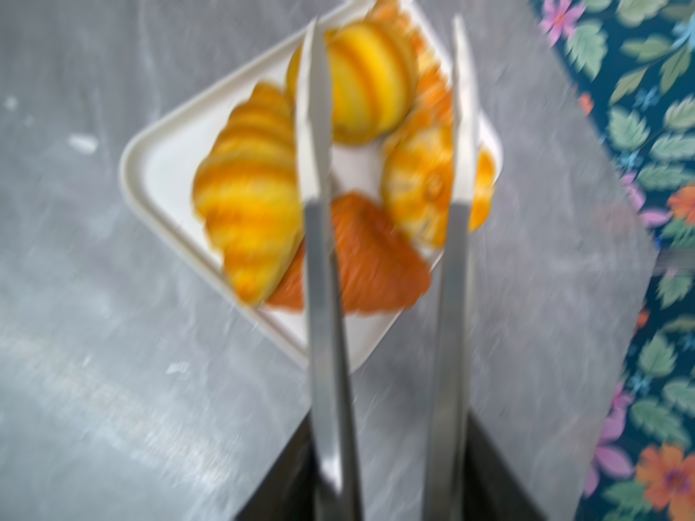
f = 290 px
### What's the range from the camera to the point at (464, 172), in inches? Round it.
3 in

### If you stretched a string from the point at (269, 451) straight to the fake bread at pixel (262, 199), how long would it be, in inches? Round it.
7 in

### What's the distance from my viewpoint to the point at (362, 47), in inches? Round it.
7 in

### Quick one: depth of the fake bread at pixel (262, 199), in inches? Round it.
7 in

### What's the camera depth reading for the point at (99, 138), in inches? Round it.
8 in

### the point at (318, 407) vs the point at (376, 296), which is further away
The point at (376, 296)

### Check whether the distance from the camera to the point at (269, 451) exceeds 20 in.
No

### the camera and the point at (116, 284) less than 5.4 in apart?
No

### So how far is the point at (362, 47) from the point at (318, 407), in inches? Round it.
8 in

